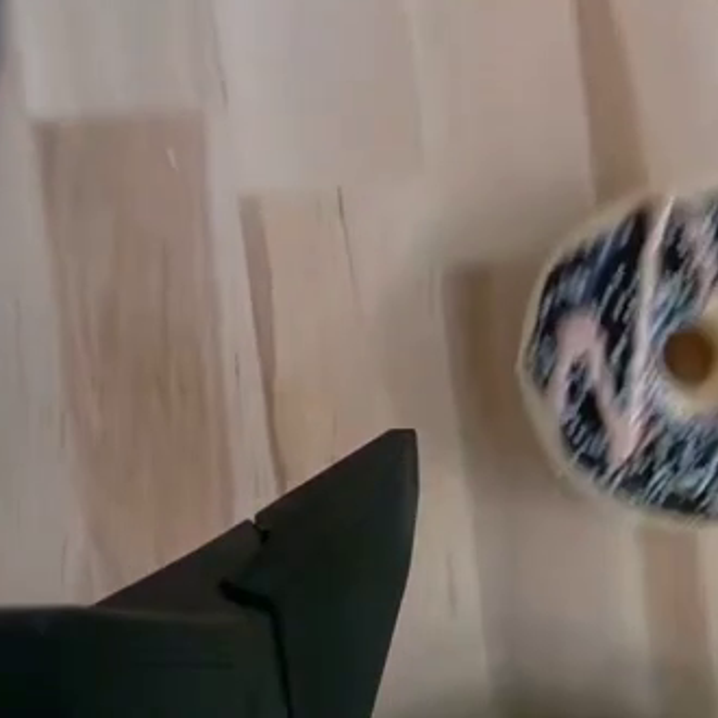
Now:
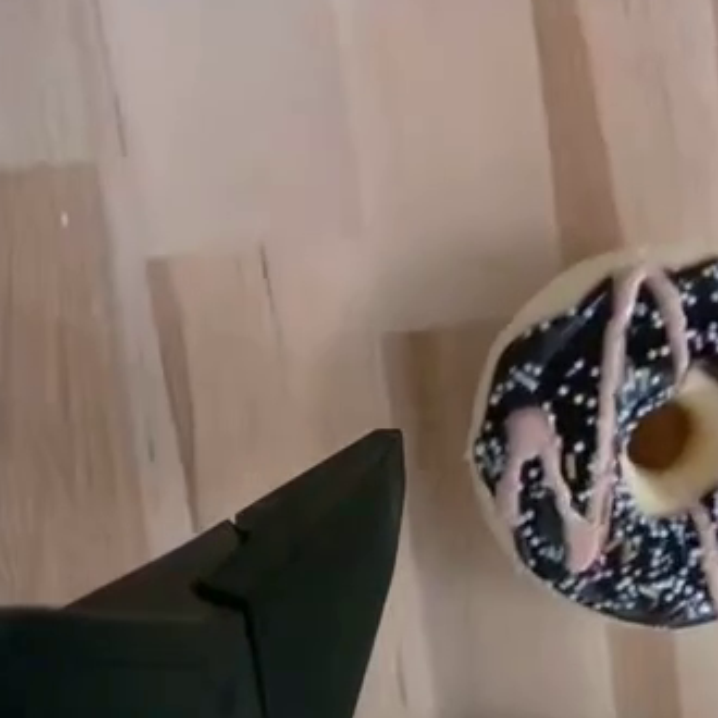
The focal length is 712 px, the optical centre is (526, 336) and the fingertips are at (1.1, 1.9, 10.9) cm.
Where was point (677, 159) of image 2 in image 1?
[696, 118]
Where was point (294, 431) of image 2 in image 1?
[363, 352]
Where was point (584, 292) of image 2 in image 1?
[622, 216]
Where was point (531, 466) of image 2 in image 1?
[579, 362]
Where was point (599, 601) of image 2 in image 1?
[634, 495]
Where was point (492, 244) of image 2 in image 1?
[536, 190]
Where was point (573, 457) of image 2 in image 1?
[615, 357]
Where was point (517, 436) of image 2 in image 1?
[565, 336]
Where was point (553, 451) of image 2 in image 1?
[598, 349]
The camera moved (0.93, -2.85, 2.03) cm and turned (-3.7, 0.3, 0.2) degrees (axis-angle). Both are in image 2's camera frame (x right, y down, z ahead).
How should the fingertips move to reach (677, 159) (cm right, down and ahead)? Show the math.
Same point in image 1: (696, 118)
Lens distortion: small
Without the rotation = (696, 118) rotated by (3.7, -0.3, -0.2) degrees = (695, 66)
Parallax in y = 66 − 159 = -93 px
Pixels from centre = 66 − 336 = -270 px
Depth = (focal length × move down − pixels from centre × move ahead) ÷ parallax = (712 × (-2.85) − (-270) × 2.03) ÷ (-93) = (-2029.2 − (-548.1)) ÷ (-93) = -1481.1 ÷ (-93) = 15.9 cm
Right of the camera = (x − centre x) × depth ÷ focal length = (677 − 526) × 15.9 ÷ 712 = 3.4 cm
Down from the camera = (y − centre y) × depth ÷ focal length = (159 − 336) × 15.9 ÷ 712 = -4.0 cm
Offset = (right, down, depth) − fingertips = (3.4, -4.0, 15.9) − (1.1, 1.9, 10.9) = (2.3, -5.9, 5.0) cm
Is that point where the fingertips would close? no
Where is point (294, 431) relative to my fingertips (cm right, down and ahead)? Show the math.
Same point in image 1: (363, 352)
Lens distortion: small
Without the rotation = (363, 352) rotated by (3.7, -0.3, -0.2) degrees = (359, 307)
Parallax in y = 307 − 431 = -124 px
Pixels from centre = 307 − 336 = -29 px
Depth = (focal length × move down − pixels from centre × move ahead) ÷ parallax = (712 × (-2.85) − (-29) × 2.03) ÷ (-124) = (-2029.2 − (-58.87)) ÷ (-124) = -1970.33 ÷ (-124) = 15.9 cm
Right of the camera = (x − centre x) × depth ÷ focal length = (294 − 526) × 15.9 ÷ 712 = -5.2 cm
Down from the camera = (y − centre y) × depth ÷ focal length = (431 − 336) × 15.9 ÷ 712 = 2.1 cm
Offset = (right, down, depth) − fingertips = (-5.2, 2.1, 15.9) − (1.1, 1.9, 10.9) = (-6.3, 0.2, 5.0) cm
Is that point where the fingertips would close? no
